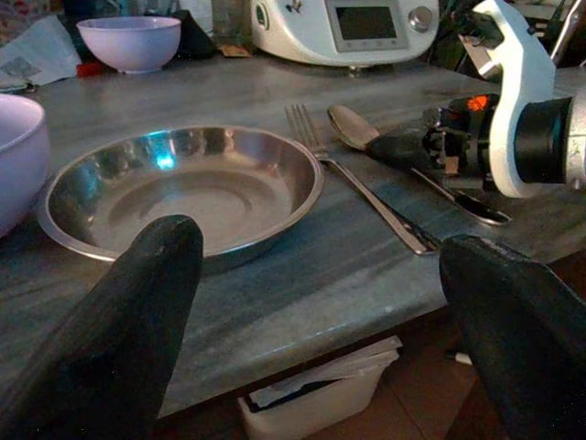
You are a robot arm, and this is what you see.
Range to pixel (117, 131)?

Pixel (117, 131) sits about 0.349 meters away.

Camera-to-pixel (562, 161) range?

Roughly 0.182 meters.

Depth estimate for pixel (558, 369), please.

Roughly 0.061 meters.

